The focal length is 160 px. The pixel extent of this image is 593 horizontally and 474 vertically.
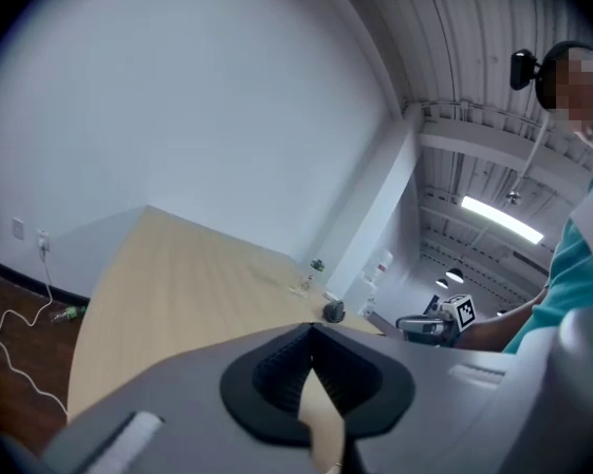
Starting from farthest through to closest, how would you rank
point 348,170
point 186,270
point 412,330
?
point 348,170
point 186,270
point 412,330

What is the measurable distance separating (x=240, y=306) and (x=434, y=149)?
2705 millimetres

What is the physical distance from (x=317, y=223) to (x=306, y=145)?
593 millimetres

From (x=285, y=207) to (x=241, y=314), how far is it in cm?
81.1

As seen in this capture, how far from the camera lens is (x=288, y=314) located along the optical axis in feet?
1.44

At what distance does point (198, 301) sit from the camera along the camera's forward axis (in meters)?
0.30

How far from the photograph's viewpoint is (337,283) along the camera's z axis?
1457 mm

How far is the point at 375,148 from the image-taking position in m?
1.33

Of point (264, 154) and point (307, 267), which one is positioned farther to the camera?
point (307, 267)

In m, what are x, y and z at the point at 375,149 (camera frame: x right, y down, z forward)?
(0.741, -0.847, 1.337)

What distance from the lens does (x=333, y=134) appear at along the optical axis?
1023mm

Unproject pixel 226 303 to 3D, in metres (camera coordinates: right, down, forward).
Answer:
(-0.166, 0.155, 0.343)

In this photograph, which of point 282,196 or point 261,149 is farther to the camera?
point 282,196

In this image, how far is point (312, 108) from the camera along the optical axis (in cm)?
85.1

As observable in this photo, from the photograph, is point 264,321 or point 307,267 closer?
point 264,321

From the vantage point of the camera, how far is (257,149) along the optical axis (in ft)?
2.60

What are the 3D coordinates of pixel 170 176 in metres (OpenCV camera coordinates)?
(-0.567, -0.279, 0.608)

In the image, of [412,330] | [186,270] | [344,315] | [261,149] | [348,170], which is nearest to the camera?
[412,330]

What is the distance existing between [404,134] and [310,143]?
40.33 inches

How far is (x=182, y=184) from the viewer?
65.2 cm

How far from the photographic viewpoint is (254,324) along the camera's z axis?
32.4 cm

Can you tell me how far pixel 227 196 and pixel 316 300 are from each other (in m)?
0.68

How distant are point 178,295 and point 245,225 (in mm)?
688
